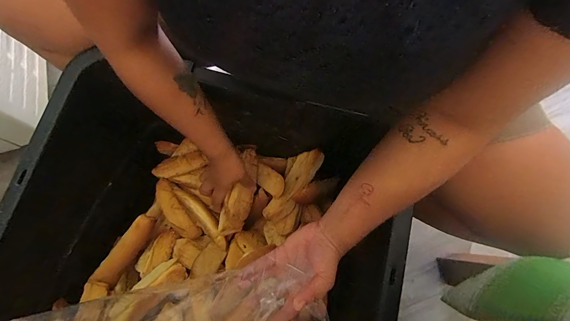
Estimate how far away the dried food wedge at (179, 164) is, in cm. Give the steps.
Edge pixels: (151, 173), (206, 157)
Actual size ~ 11.3 cm
Apparent size = sqrt((206 - 151)**2 + (173 - 157)**2) = 57 px
Focal length ~ 300 px
Distance = focal length * actual size / apparent size = 300 * 11.3 / 57 = 59.5 cm
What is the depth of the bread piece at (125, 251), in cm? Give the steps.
Edge pixels: (152, 217), (100, 283)
Actual size ~ 14.8 cm
Apparent size = sqrt((152 - 100)**2 + (283 - 217)**2) = 84 px
Distance = focal length * actual size / apparent size = 300 * 14.8 / 84 = 52.9 cm
